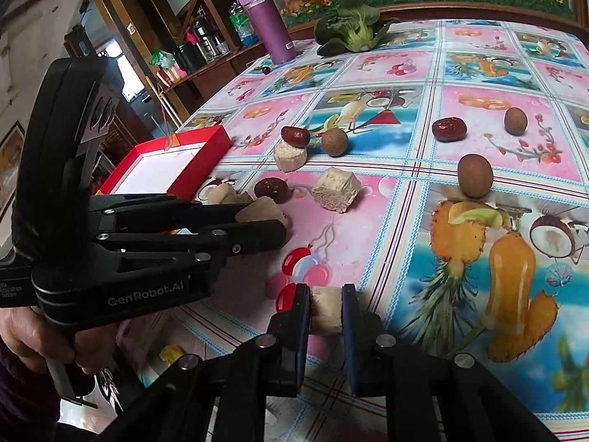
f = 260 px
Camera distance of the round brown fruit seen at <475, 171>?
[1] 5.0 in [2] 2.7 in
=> 1
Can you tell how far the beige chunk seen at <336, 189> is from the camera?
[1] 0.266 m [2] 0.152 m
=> 2
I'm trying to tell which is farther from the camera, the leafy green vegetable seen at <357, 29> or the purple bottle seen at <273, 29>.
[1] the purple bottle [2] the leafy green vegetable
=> 1
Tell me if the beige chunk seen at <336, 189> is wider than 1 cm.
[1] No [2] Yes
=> 2
